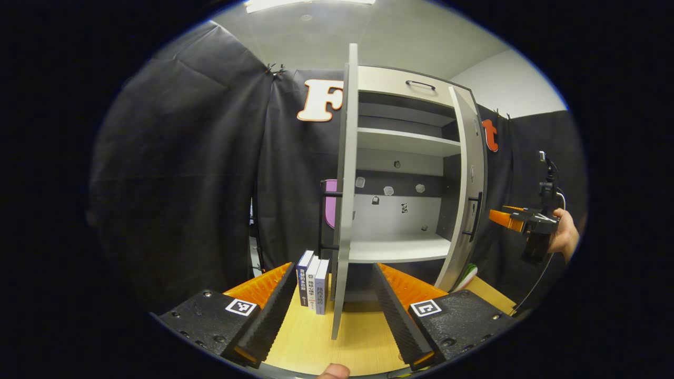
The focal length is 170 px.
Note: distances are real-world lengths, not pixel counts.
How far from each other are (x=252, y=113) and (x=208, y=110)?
0.260m

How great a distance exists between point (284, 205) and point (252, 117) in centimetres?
49.0

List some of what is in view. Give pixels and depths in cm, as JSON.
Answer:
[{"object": "cabinet", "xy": [406, 210], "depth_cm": 72.5}]

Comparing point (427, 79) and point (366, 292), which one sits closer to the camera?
point (427, 79)

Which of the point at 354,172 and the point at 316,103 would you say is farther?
the point at 316,103

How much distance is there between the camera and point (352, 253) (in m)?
0.527

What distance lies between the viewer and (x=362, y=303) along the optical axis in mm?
595

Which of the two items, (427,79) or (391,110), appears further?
(391,110)

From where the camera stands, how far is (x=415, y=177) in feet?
2.351

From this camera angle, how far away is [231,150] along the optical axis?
0.520 m

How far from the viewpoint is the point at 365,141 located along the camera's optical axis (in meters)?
0.577

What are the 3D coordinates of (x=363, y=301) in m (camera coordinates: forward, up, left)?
(0.492, -0.456, -0.100)

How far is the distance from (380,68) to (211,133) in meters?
0.615

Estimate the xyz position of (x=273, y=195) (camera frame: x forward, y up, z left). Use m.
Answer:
(0.749, -0.018, 0.294)

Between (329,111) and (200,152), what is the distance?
2.003 ft

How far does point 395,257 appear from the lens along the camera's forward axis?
50.0cm

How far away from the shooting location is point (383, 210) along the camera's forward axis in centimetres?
73.0

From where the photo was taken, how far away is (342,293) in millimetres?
214
